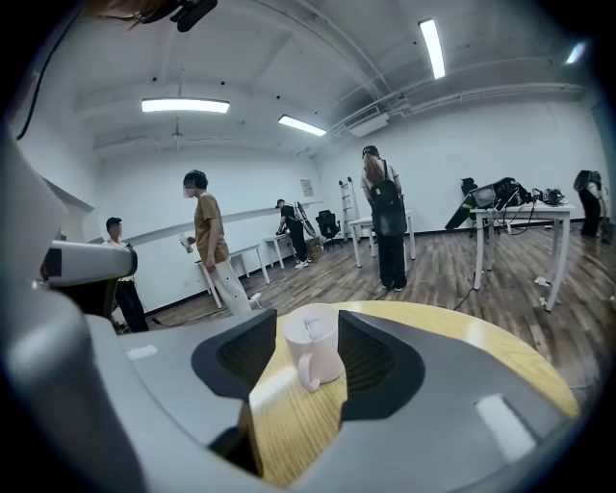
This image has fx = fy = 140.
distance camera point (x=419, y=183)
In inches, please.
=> 104.0 inches
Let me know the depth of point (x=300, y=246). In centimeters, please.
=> 295.3 centimeters
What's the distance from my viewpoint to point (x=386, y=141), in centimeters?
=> 282.1 centimeters
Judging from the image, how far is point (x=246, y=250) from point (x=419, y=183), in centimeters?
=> 373.8 centimeters
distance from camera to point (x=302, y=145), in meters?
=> 3.650 meters
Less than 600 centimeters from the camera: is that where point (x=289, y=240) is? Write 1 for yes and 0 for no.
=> 1
